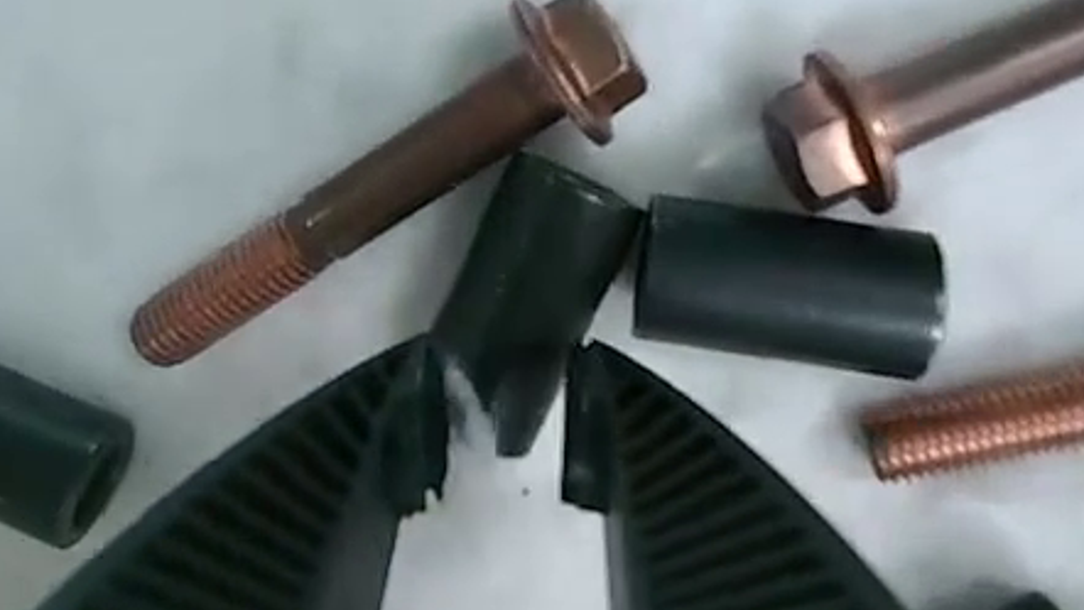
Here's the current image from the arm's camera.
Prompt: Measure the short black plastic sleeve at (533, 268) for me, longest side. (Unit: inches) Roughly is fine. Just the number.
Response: 1

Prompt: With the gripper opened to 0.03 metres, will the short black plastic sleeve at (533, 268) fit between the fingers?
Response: Yes.

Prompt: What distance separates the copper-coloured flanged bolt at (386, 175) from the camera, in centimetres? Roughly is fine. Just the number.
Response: 13

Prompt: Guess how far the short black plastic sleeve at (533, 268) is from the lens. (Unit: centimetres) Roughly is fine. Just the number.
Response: 13

